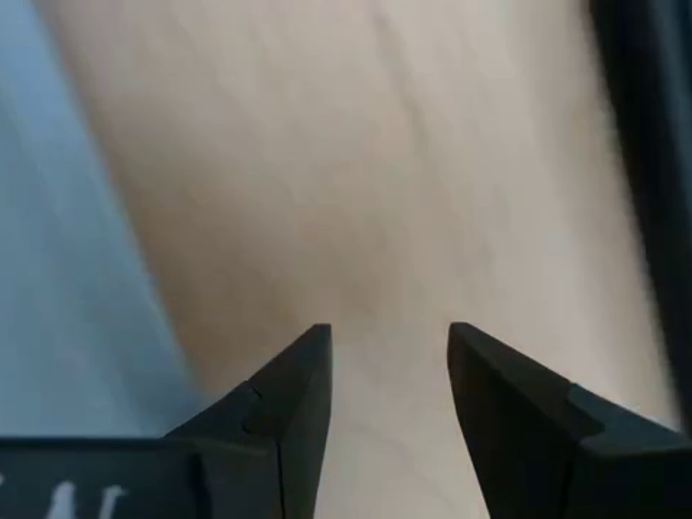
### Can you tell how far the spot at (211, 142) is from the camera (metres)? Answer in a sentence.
The spot at (211, 142) lies at roughly 0.105 metres from the camera.

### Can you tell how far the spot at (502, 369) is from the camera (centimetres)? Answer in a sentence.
Seen from the camera, the spot at (502, 369) lies at a depth of 7.8 centimetres.

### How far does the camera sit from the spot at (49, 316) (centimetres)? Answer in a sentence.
The spot at (49, 316) has a depth from the camera of 9.6 centimetres.

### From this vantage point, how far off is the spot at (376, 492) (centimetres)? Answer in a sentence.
The z-distance from the camera to the spot at (376, 492) is 13.5 centimetres.

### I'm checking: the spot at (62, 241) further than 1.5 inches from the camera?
Yes.

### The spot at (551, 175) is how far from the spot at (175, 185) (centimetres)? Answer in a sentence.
The actual distance between the spot at (175, 185) and the spot at (551, 175) is close to 10.7 centimetres.

